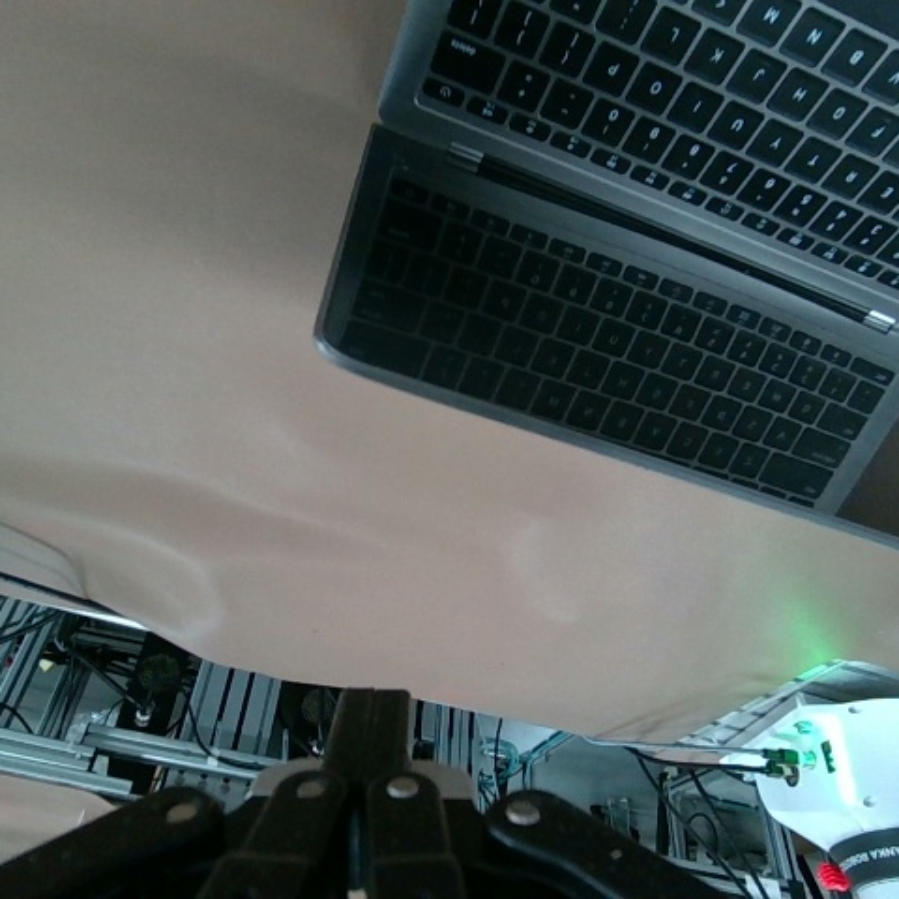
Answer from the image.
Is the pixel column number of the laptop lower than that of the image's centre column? No
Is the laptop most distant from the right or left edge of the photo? Left
